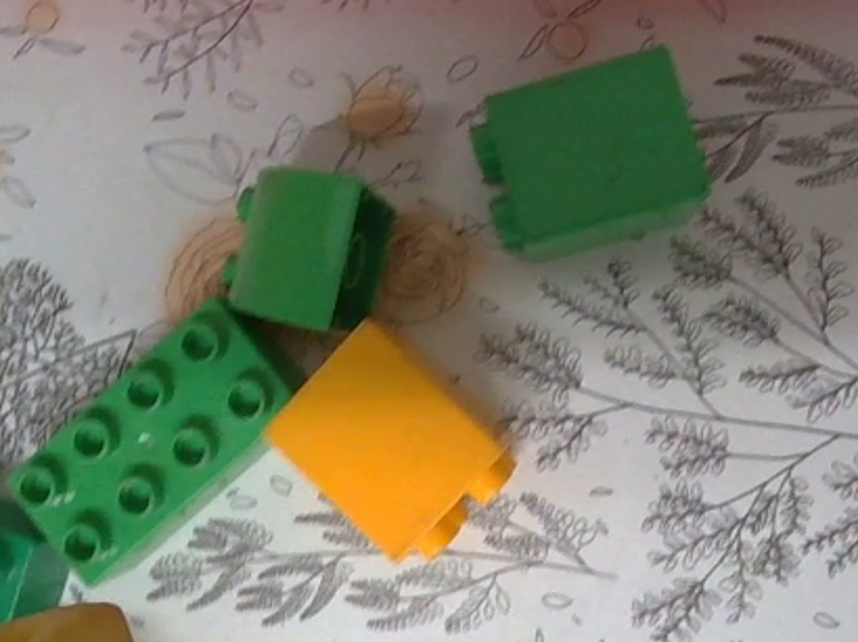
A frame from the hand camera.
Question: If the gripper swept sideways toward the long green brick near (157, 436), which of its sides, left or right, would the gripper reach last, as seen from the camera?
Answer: Left

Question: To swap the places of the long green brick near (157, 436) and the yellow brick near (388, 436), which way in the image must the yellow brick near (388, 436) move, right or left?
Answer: Left

